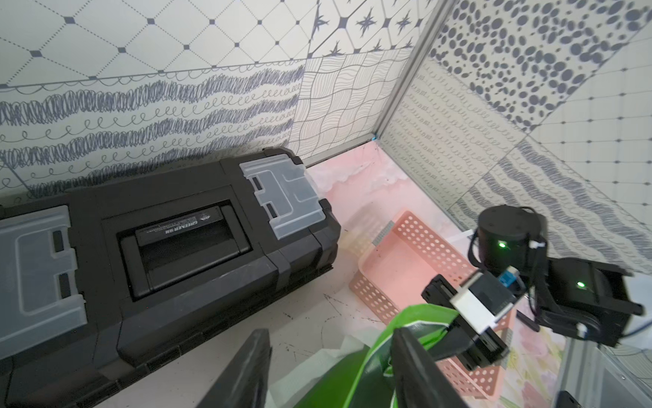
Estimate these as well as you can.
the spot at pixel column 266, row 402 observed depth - 281 millimeters
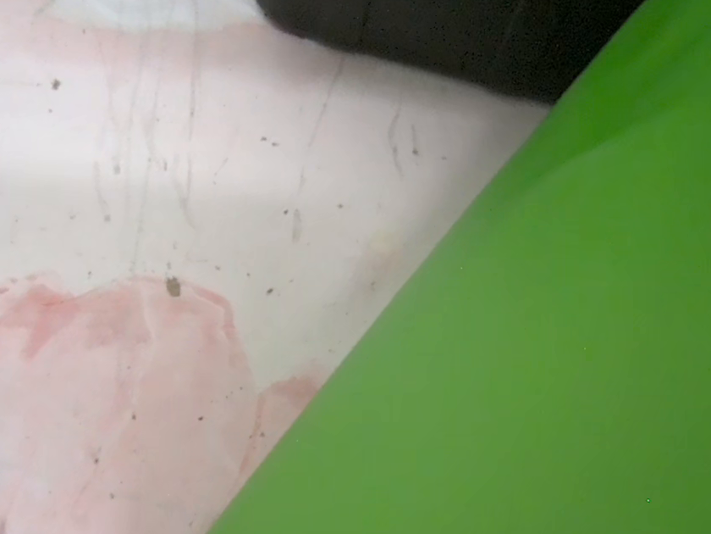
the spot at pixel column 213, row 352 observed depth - 151 millimeters
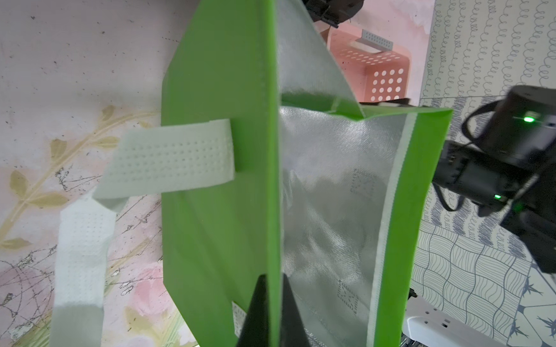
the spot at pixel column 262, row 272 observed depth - 85 millimeters
